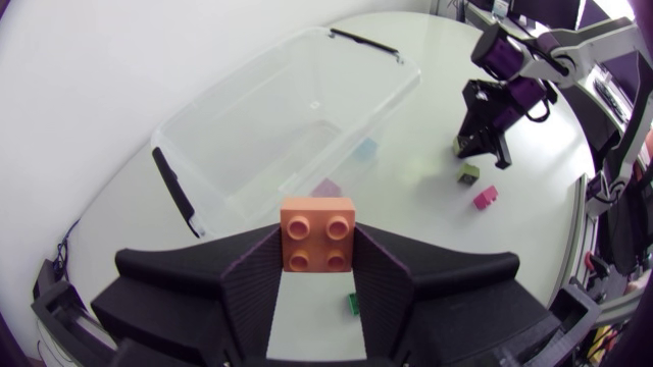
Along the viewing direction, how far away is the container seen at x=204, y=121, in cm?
~26.3 centimetres

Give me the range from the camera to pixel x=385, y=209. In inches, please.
~13.0 inches

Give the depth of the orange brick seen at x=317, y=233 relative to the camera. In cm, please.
~9.6 centimetres

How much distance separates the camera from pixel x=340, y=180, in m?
~0.339 metres

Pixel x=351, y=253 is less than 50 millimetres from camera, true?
no

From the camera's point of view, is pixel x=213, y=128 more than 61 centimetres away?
no

